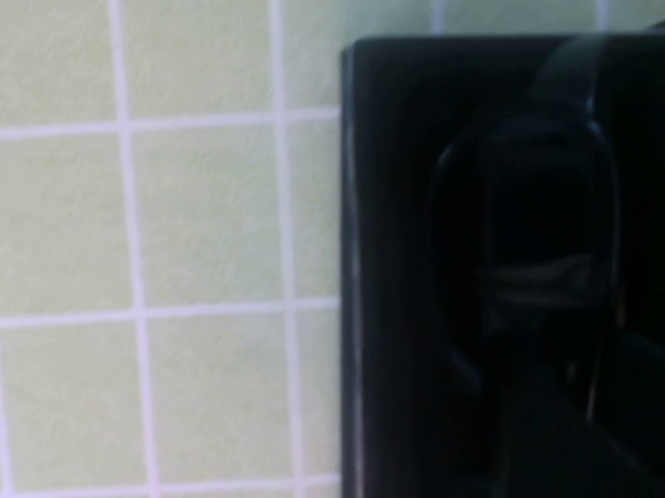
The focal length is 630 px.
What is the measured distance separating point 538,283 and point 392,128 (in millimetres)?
42

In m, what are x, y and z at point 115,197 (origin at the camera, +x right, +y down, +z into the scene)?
(-0.054, -0.016, 0.158)

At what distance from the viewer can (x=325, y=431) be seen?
16.3 cm

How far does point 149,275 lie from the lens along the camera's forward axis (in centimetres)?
16.0

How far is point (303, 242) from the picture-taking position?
0.517 feet

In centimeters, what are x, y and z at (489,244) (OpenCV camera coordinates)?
(3.1, -0.4, 12.3)

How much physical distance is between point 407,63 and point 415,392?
0.065 meters

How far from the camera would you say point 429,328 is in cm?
12.5

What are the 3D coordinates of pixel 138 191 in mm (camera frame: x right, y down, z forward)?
(-48, -18, 158)

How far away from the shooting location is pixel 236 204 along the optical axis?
0.157 m

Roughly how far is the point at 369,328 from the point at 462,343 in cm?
1.9

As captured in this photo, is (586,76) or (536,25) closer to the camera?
(586,76)

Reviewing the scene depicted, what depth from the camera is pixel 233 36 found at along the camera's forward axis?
0.153 meters

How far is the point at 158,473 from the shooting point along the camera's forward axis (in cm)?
16.6

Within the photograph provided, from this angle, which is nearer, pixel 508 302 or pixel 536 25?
pixel 508 302

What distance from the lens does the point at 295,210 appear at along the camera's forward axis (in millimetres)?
157

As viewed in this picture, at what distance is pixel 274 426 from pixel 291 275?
0.040 m

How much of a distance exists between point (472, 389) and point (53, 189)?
11.1 centimetres

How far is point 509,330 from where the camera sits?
12.4 cm

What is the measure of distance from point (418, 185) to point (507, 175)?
0.056 ft
